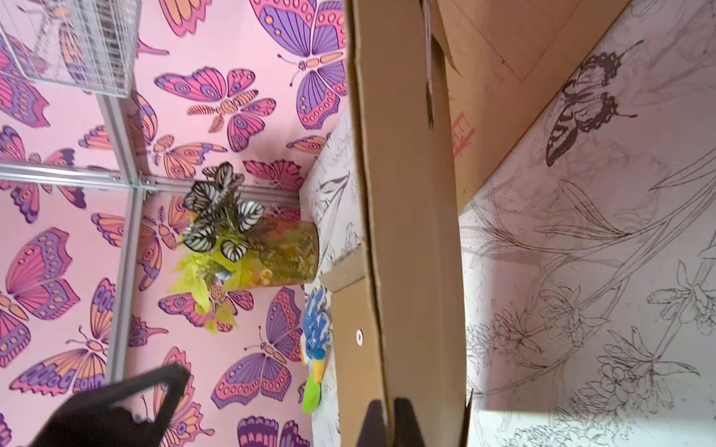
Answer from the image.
The distance between the camera and the point at x=260, y=257 comes out to 73.5 centimetres.
The vector from the point at x=527, y=10 to the point at x=75, y=216 has a length of 96.5 centimetres.
In this photo, of the point at x=157, y=443 and the point at x=203, y=419, the more distant one is the point at x=203, y=419.
From where the picture was taken, the point at x=527, y=10 is about 28.7 centimetres away.
The distance from the camera to the point at x=75, y=216 is 82.1 centimetres.
In camera coordinates, the point at x=477, y=363 has a depth of 31.9 centimetres.
